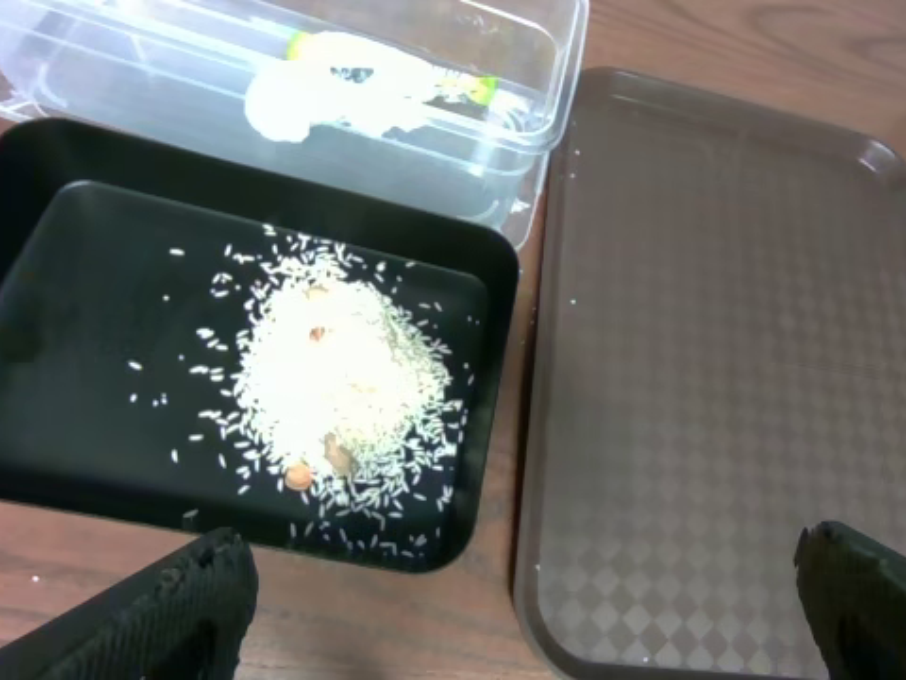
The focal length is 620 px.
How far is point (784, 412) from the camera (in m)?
0.390
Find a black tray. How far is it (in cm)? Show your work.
Position in the image: (50, 272)
Endpoints: (170, 525), (235, 164)
Apparent span = sqrt((235 - 170)^2 + (525 - 164)^2) = 367 px
Physical span ≈ 18.9 cm
Distance = focal length * physical span / apparent span = 620 * 18.9 / 367 = 31.9 cm
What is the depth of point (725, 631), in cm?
32.9
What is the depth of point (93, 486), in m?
0.289
